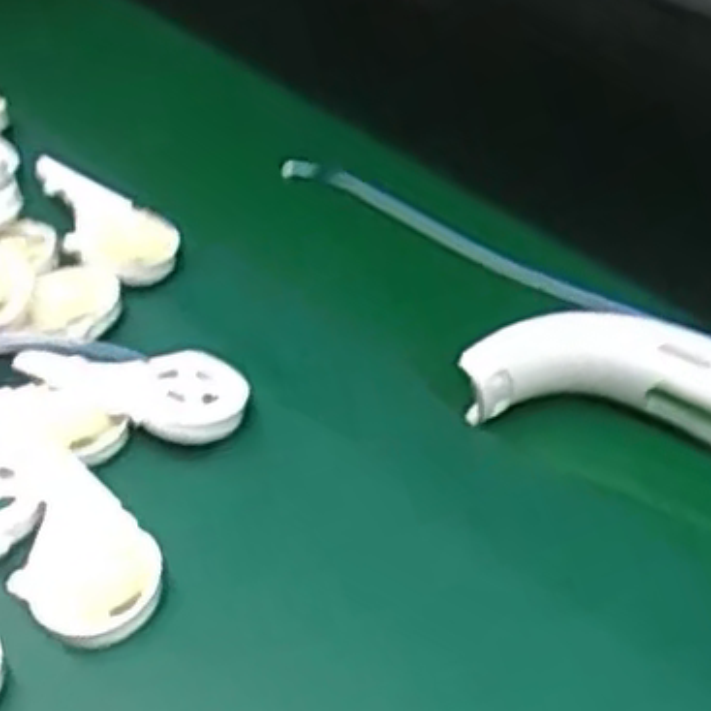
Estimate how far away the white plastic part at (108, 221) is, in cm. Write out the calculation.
Edges: (35, 174), (180, 252)
Real size ≈ 8.1 cm
Size in pixels = √((180 - 35)² + (252 - 174)²) = 165 px
Focal length ≈ 1220 px
Distance = focal length × real size / size in pixels = 1220 × 8.1 / 165 = 59.9 cm
